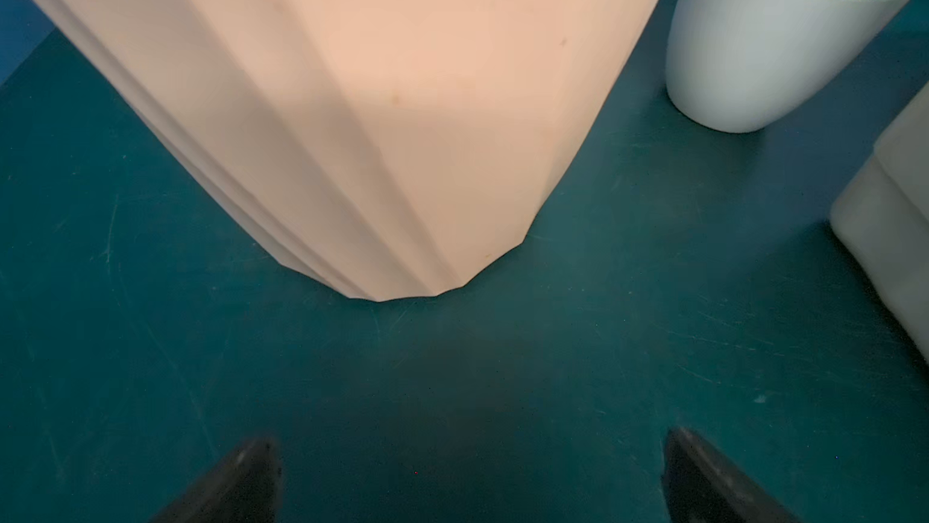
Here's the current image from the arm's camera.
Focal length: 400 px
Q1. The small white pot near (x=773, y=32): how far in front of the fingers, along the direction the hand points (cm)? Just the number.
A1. 13.7

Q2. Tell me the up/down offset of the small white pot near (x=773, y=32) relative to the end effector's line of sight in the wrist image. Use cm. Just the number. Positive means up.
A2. +7.2

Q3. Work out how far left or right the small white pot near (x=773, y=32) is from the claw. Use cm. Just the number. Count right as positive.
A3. +13.9

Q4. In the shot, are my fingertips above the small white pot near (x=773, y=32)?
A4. no

